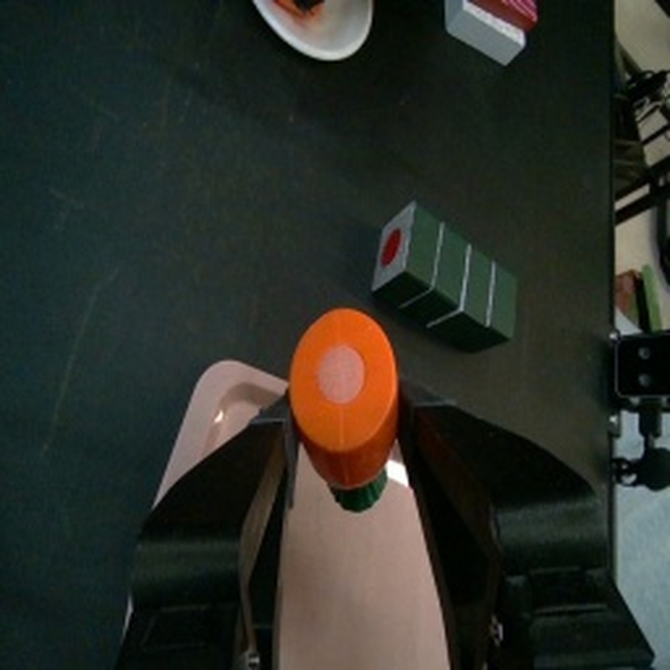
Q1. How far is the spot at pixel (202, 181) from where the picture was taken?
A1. 24.1cm, roughly.

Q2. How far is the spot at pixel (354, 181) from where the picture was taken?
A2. 28.9cm, roughly.

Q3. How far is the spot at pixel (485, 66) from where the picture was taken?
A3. 37.9cm, roughly.

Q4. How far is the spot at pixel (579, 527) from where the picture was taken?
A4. 7.2cm, roughly.

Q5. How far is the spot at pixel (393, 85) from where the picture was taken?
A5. 32.0cm, roughly.

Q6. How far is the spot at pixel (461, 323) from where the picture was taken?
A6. 27.1cm, roughly.

